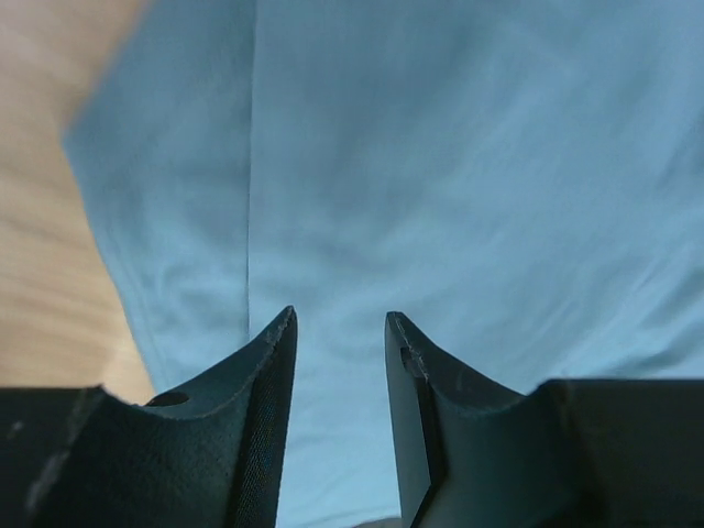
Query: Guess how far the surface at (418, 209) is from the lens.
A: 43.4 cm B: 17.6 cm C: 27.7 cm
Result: B
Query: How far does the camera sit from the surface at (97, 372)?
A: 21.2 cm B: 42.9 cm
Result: A
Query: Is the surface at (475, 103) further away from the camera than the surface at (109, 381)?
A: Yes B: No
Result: B
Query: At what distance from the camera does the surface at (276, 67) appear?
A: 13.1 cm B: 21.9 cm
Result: A
